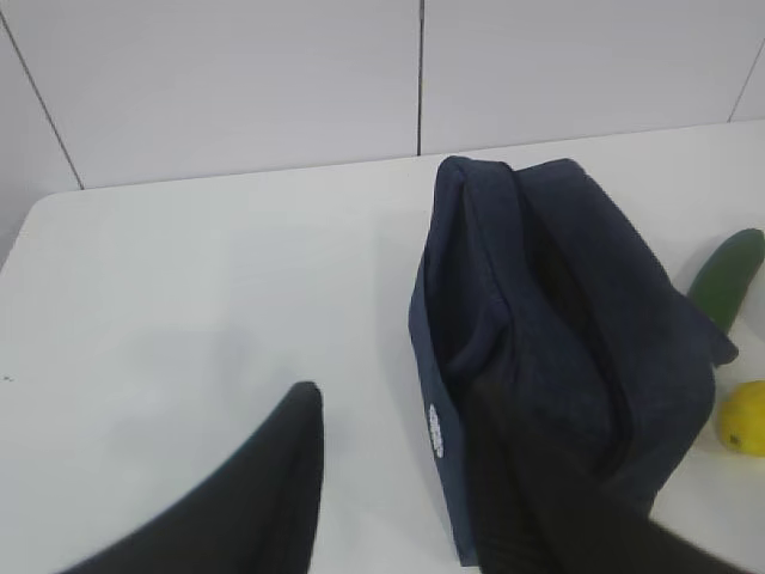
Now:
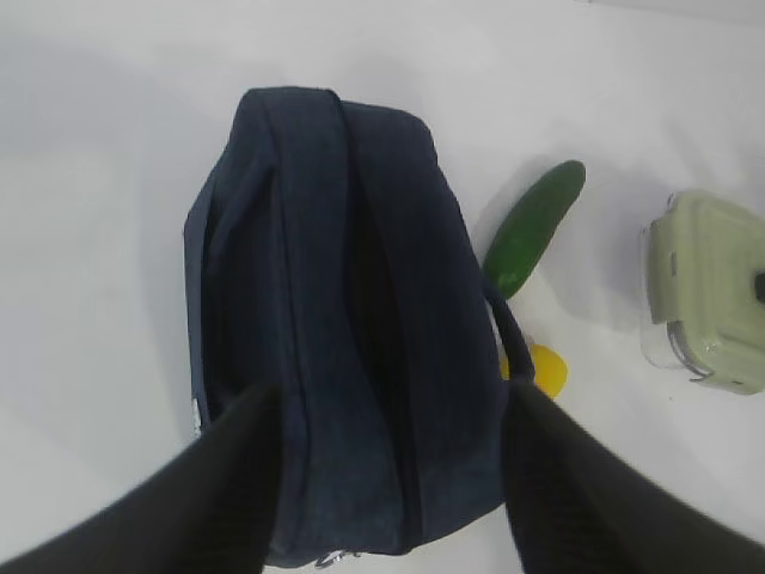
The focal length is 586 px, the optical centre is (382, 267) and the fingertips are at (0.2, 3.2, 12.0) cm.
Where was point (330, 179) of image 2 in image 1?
[505, 197]
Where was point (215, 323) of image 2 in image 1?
[438, 320]
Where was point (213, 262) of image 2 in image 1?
[432, 285]
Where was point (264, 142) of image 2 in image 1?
[454, 173]
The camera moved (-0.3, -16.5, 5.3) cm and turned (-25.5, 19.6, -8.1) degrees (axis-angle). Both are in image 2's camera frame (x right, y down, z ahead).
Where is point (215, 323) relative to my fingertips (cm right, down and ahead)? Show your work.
In image 1: (438, 320)
Lens distortion: small
Corrected for the turn = (438, 320) rotated by (25.5, -19.6, 8.1) degrees = (240, 38)
Parallax in y = 38 − 323 = -285 px
Pixels from centre = 38 − 267 = -229 px
Depth = (focal length × move down − pixels from centre × move ahead) / parallax = (586 × (-16.5) − (-229) × 5.3) / (-285) = (-9669 − (-1213.7)) / (-285) = -8455.3 / (-285) = 29.7 cm
Right of the camera = (x − centre x) × depth / focal length = (215 − 382) × 29.7 / 586 = -8.5 cm
Down from the camera = (y − centre y) × depth / focal length = (323 − 267) × 29.7 / 586 = 2.8 cm
From the fingertips = (right, down, depth) − fingertips = (-8.5, 2.8, 29.7) − (0.2, 3.2, 12.0) = (-8.7, -0.4, 17.7) cm
Between the fingers? no
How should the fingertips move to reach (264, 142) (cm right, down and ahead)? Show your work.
In image 1: (454, 173)
Lens distortion: small
Corrected for the turn = (454, 173) rotated by (25.5, -19.6, 8.1) degrees = (279, -144)
Parallax in y = -144 − 142 = -286 px
Pixels from centre = -144 − 267 = -411 px
Depth = (focal length × move down − pixels from centre × move ahead) / parallax = (586 × (-16.5) − (-411) × 5.3) / (-286) = (-9669 − (-2178.3)) / (-286) = -7490.7 / (-286) = 26.2 cm
Right of the camera = (x − centre x) × depth / focal length = (264 − 382) × 26.2 / 586 = -5.3 cm
Down from the camera = (y − centre y) × depth / focal length = (142 − 267) × 26.2 / 586 = -5.6 cm
From the fingertips = (right, down, depth) − fingertips = (-5.3, -5.6, 26.2) − (0.2, 3.2, 12.0) = (-5.5, -8.8, 14.2) cm
Between the fingers? no
